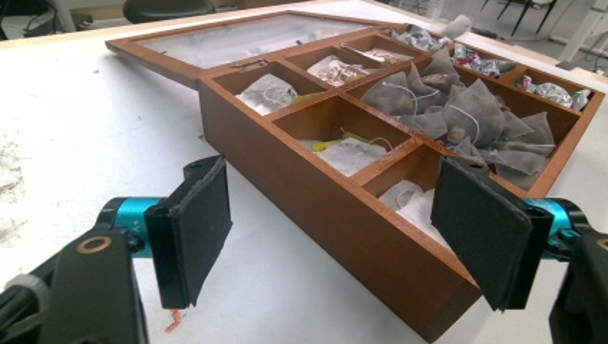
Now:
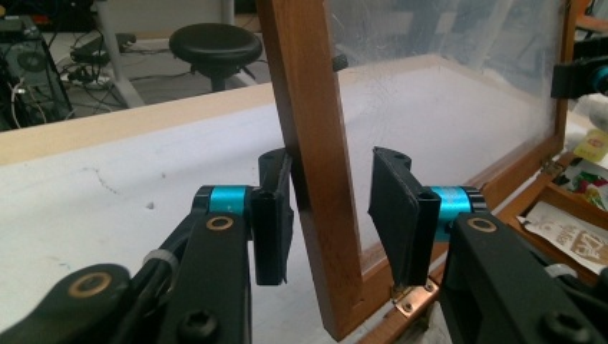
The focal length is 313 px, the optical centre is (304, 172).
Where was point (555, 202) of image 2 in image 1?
[382, 46]
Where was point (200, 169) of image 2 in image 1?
hidden
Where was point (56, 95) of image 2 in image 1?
hidden
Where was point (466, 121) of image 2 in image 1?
out of view
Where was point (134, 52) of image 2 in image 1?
hidden
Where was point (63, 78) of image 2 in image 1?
hidden
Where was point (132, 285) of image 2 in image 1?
on the gripper
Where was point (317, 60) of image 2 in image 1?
out of view
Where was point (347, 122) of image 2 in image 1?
out of view
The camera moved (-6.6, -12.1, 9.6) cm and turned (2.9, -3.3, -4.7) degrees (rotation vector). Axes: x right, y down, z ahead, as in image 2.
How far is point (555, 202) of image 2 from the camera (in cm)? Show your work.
In image 1: (382, 46)
Lens distortion: small
Without the rotation = (382, 46) rotated by (-2.9, 3.3, 4.7) degrees = (409, 70)
Disparity in x = 409 - 555 = -146 px
Pixels from centre = 409 - 304 = 105 px
Depth = (focal length * move right - pixels from centre * move ahead) / disparity = (313 * (-6.6) - 105 * 9.6) / (-146) = (-2065.8 - 1008) / (-146) = -3073.8 / (-146) = 21.1 cm
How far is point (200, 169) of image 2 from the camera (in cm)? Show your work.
In image 1: hidden, so can't triangulate
Estimated depth ~ 25.8 cm
